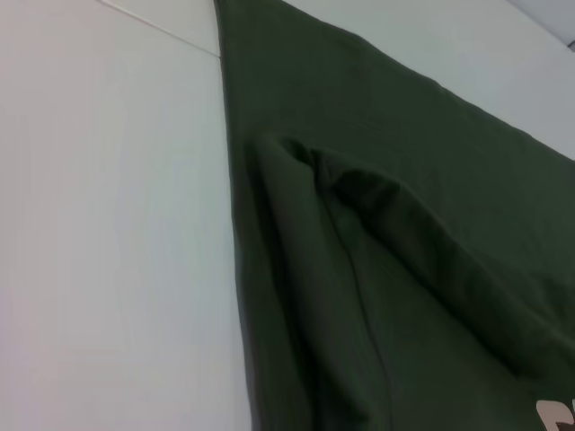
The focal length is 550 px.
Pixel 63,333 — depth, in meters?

The camera is 0.184 meters from pixel 63,333.

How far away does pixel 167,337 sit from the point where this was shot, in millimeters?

It's 206 millimeters away.

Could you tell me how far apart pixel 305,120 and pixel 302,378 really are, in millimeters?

~182 millimeters

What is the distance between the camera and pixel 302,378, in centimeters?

The depth is 22.9 centimeters.

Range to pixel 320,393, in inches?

I'd estimate 9.1 inches.

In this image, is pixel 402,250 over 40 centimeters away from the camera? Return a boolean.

false

